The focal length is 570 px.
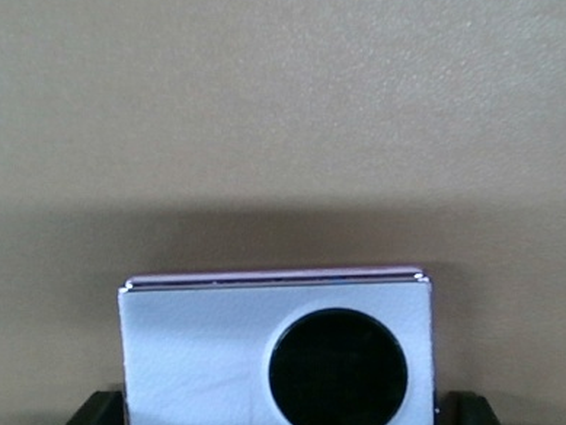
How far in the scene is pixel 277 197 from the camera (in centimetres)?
14.3

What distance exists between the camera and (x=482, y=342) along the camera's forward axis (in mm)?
140

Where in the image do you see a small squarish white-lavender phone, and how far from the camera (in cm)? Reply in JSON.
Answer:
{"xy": [280, 399], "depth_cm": 13.3}

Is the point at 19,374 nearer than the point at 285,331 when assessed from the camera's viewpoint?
No

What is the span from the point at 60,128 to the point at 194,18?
44 millimetres

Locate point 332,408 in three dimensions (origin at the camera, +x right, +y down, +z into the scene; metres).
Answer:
(0.012, 0.045, 0.132)

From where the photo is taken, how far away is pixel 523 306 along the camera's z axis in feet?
0.452

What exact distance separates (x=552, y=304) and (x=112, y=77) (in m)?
0.124

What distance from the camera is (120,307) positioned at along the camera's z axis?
137mm

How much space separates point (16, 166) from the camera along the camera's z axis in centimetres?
14.9

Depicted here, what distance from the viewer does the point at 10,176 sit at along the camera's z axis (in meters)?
0.150

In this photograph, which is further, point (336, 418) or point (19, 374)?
point (19, 374)

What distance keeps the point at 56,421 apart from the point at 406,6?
0.461 ft

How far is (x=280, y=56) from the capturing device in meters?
0.138

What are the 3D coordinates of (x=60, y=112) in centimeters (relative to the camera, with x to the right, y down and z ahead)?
(-5.6, -2.5, 14.6)

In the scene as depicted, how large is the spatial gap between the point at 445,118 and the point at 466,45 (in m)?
0.018

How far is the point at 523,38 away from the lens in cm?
13.1
